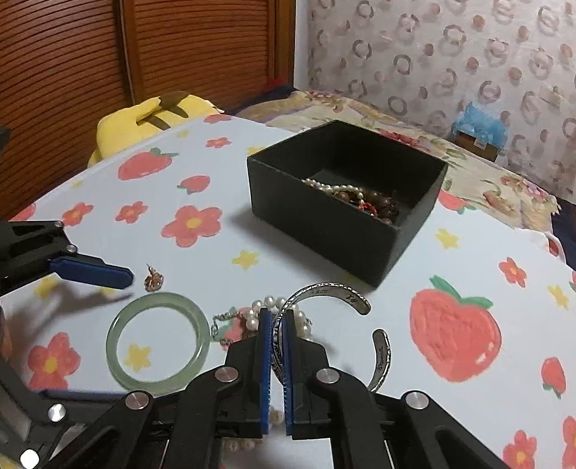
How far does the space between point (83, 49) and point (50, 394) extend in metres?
0.938

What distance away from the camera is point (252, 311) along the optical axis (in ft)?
0.578

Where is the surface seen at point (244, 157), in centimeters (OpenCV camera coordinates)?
(-5.3, -9.5, 33.9)

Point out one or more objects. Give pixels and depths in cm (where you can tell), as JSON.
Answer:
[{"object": "small gold earring", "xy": [154, 279], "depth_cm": 19.4}, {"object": "pale green jade bangle", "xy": [159, 338]}, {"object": "bed", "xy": [370, 105]}, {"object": "black open box", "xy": [343, 209], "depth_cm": 17.7}, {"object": "silver cuff bracelet", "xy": [327, 290]}, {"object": "yellow plush toy", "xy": [152, 119], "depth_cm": 64.0}]

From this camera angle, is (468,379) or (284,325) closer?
(284,325)

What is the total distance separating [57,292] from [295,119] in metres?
1.053

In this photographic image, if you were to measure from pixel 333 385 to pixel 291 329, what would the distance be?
0.034m

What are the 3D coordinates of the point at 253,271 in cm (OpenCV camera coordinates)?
(-2.5, 2.6, 20.6)

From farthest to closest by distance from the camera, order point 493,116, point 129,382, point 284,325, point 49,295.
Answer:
point 493,116 → point 49,295 → point 129,382 → point 284,325

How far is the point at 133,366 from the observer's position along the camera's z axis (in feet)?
0.474

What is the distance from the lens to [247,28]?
0.983 metres

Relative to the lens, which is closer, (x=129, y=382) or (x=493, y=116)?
(x=129, y=382)

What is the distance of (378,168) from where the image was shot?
274 mm

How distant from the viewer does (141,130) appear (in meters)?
0.607

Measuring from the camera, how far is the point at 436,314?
177mm

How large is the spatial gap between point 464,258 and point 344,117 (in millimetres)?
1154

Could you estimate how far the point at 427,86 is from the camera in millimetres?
1623

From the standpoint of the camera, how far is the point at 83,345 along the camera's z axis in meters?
0.150
